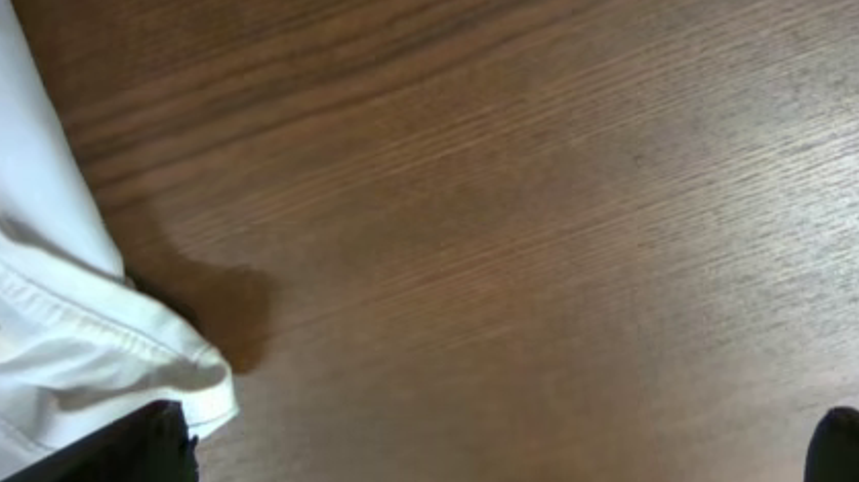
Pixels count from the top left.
Q1. Looking at the gripper, is the white fabric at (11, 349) off to its left or its right? Use a full sentence.
A1. From the hand's current position, the white fabric is to the left.

Q2. How far does the TCP still need to travel forward to reach the level of the white fabric? (in m) A rough figure will do. Use a full sentence.
A2. Only counting the approach direction, the white fabric is forward of the fingertip plane by 0.12 meters.

